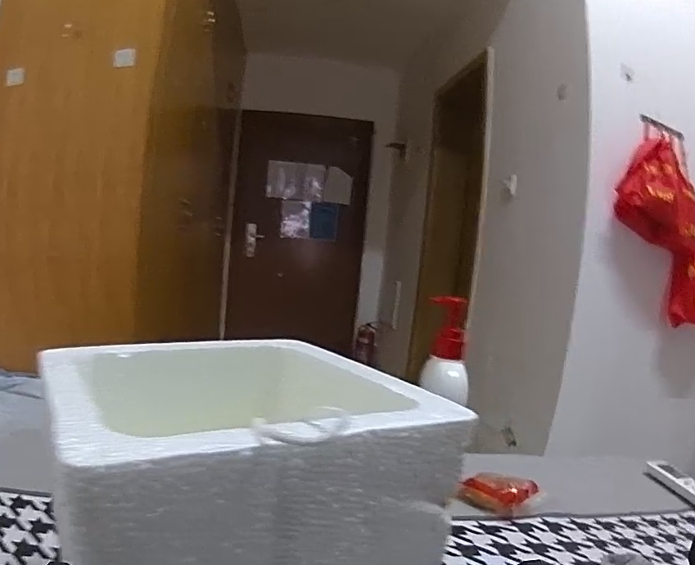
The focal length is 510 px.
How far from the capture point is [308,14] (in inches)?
120.98

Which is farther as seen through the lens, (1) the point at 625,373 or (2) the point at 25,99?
(1) the point at 625,373

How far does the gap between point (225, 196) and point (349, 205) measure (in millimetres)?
974

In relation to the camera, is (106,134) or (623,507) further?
(106,134)

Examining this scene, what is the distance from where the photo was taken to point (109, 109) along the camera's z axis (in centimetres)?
130.0

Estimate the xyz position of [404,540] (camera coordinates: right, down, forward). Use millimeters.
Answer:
(28, 114, 205)

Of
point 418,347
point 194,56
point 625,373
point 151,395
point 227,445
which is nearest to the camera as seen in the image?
point 227,445

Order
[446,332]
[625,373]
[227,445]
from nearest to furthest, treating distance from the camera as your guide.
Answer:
[227,445]
[446,332]
[625,373]

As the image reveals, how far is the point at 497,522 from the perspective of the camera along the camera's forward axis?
1.400ft

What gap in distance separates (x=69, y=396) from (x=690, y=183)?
1.79 meters

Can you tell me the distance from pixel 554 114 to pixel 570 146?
0.18 metres

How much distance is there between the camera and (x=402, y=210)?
3578 millimetres

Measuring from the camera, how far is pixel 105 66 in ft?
4.23

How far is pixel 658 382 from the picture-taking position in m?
1.48

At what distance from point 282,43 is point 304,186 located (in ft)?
3.88

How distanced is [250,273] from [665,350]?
3048 mm

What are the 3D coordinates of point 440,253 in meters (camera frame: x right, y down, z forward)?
(0.540, -0.184, 2.945)

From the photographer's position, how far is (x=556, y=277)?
5.081 feet

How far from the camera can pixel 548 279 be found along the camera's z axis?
1.59 m

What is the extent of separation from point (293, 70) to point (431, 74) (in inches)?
50.30

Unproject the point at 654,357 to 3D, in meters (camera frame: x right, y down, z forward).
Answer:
(1.041, 0.181, 1.471)

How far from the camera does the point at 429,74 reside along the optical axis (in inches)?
124.19

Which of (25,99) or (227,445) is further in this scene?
(25,99)
